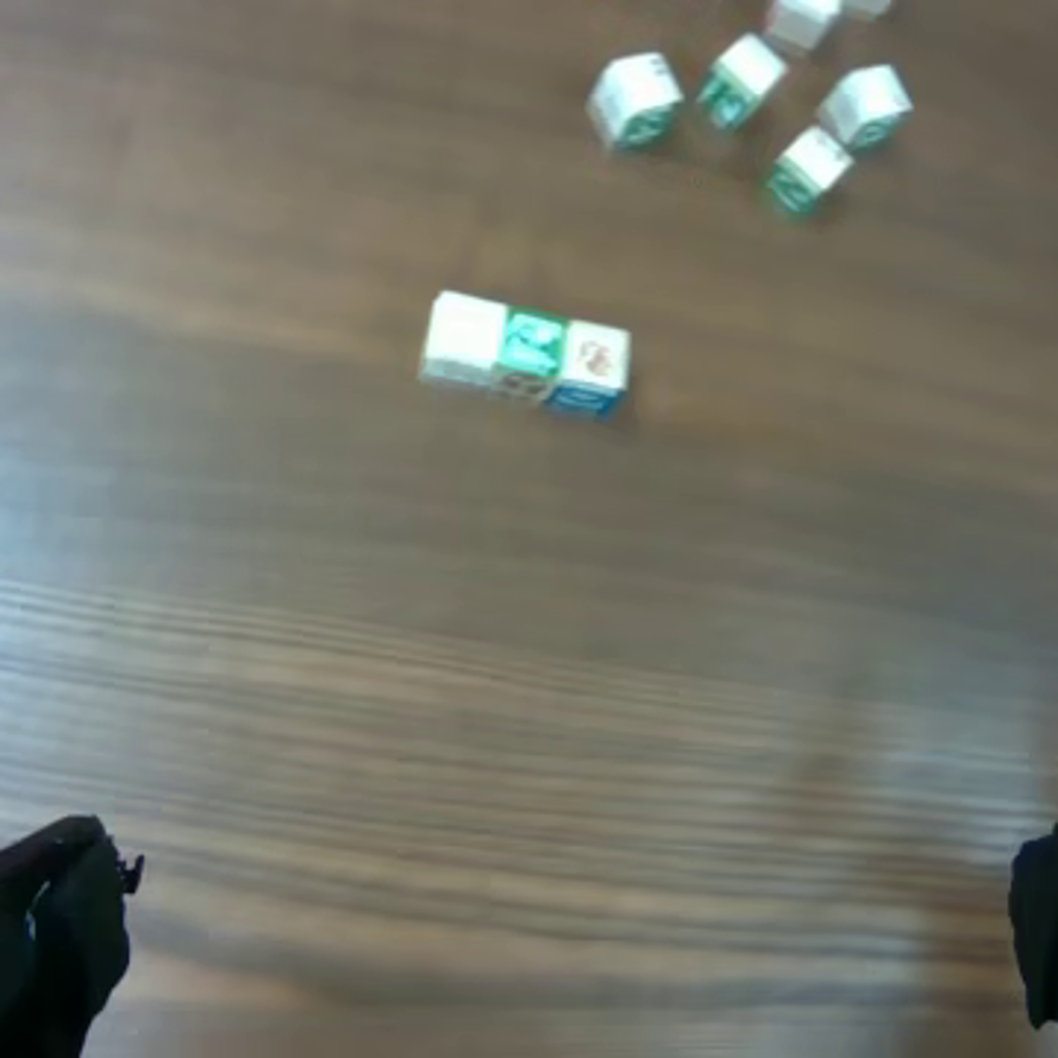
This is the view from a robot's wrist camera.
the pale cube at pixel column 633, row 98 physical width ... 46 millimeters
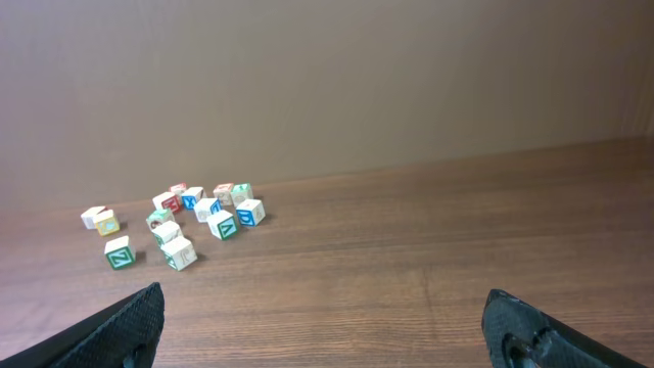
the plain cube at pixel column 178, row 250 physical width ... 38 millimeters
